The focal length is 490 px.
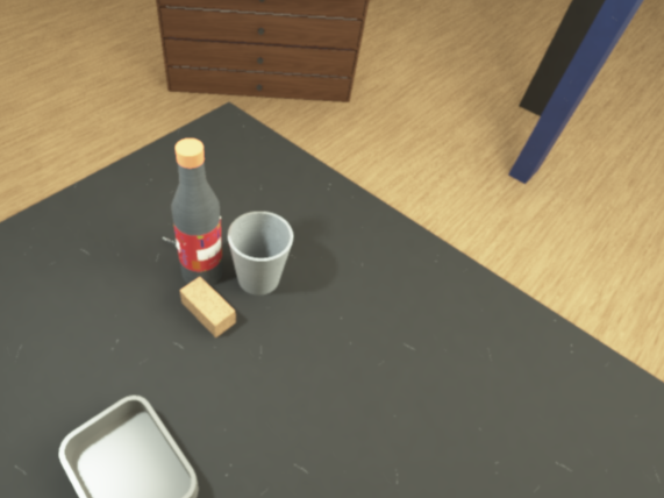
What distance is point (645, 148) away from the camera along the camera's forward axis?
240.6 centimetres

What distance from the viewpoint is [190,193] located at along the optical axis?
1.849ft

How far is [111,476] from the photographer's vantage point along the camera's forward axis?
0.51 m

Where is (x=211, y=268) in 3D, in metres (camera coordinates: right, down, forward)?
(-0.167, 0.026, 0.663)

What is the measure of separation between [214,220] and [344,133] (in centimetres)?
167.9

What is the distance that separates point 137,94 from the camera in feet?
7.18

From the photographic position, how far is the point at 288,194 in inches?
32.82

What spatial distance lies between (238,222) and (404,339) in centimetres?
27.6

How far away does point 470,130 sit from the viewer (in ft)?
7.63

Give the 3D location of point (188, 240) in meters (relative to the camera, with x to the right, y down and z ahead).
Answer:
(-0.182, -0.011, 0.608)

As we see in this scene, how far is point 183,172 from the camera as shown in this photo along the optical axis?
54.3cm

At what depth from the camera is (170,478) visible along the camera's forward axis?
20.60 inches

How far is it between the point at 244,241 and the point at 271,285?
0.241 feet

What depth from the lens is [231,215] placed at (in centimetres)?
78.5

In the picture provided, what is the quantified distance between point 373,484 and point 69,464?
1.093 feet

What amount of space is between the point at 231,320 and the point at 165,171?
1.088ft

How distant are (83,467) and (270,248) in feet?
1.18

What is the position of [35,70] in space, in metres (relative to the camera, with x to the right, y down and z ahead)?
(-1.415, -0.856, 2.209)
